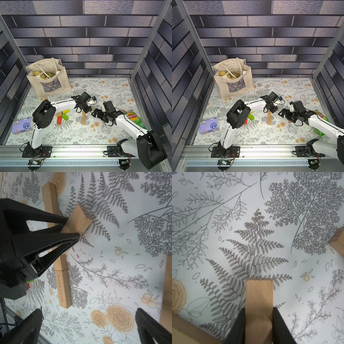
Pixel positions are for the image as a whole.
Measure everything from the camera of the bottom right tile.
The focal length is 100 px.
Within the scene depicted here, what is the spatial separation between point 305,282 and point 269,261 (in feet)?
0.17

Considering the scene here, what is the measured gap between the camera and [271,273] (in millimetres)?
116

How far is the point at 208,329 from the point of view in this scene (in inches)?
4.07

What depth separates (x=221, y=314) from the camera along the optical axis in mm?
106

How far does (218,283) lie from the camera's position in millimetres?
108

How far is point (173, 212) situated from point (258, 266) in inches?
4.39

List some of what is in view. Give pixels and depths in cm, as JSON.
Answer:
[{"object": "tan building block", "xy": [259, 298], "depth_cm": 9.0}]

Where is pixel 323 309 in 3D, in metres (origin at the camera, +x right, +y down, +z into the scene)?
(0.082, 0.060, 0.121)

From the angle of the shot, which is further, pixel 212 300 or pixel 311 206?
pixel 311 206

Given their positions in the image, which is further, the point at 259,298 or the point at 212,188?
the point at 212,188

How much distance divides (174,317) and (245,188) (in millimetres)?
154

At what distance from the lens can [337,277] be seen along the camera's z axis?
0.13 m

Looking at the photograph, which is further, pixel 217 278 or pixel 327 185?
pixel 327 185

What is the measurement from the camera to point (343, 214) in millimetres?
133

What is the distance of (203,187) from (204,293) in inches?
4.52

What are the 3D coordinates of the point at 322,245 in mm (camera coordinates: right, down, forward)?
(84, -15, 126)

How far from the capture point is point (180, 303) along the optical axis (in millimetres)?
102

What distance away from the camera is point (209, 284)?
0.351 feet
